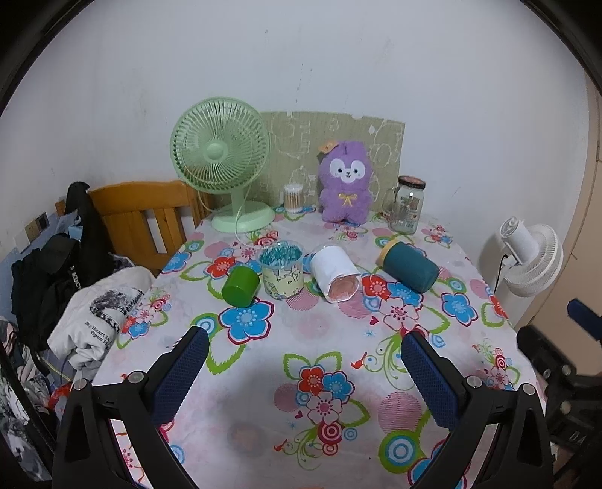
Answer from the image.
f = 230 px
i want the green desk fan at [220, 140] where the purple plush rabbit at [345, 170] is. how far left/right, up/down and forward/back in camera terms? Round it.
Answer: right: 27cm / down: 1cm / forward: 16cm
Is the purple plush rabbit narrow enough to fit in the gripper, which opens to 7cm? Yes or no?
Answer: no
